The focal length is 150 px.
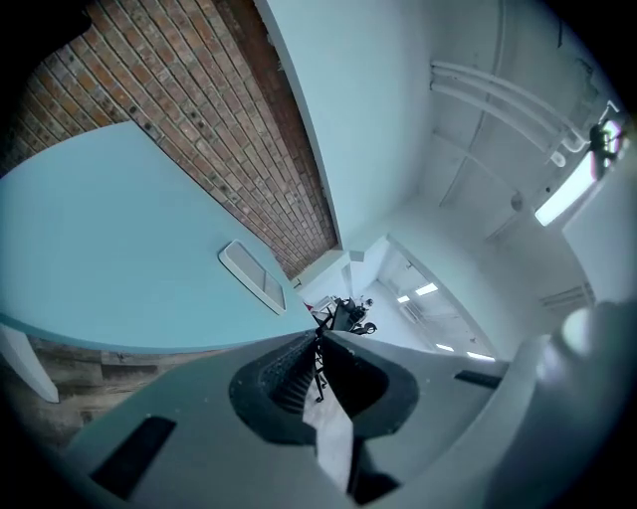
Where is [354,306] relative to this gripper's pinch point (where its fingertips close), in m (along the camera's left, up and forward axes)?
(-0.524, -0.701, 1.996)

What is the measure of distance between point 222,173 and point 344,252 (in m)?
1.732

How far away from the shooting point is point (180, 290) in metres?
0.223

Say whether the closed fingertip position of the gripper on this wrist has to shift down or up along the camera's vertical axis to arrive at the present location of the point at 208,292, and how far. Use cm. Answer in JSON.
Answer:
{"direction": "down", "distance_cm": 3.3}

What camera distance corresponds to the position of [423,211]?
2.132 m

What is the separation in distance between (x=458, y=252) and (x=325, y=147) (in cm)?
233.6

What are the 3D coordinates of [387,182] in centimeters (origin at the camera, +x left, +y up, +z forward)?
(-79.4, 84.3, 153.7)

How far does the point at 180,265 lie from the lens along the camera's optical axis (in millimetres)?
260

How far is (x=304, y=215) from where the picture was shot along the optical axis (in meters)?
1.348

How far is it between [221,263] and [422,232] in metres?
2.510

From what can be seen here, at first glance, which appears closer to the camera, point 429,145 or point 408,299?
point 429,145

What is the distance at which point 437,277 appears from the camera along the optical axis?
174.7 centimetres

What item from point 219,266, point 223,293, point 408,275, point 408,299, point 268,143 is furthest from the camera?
point 408,299

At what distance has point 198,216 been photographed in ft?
1.529

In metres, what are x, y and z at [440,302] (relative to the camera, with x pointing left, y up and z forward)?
(-3.964, -1.543, 3.981)

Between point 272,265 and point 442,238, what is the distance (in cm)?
241.1

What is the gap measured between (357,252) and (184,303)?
2037 millimetres

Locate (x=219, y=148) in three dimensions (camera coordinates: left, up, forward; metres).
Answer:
(0.506, 0.549, 0.589)

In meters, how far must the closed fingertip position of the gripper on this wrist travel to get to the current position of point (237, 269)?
0.434

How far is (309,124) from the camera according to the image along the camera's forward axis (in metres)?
0.684

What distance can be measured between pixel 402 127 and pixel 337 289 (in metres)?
3.858

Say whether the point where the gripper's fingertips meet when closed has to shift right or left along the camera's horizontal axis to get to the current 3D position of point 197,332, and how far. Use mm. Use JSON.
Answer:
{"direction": "left", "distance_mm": 218}

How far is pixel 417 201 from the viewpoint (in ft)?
7.273

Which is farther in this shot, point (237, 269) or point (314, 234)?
point (314, 234)

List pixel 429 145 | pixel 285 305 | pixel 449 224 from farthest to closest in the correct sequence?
pixel 449 224, pixel 429 145, pixel 285 305

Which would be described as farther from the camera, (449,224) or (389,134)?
(449,224)

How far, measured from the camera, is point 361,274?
3974 mm
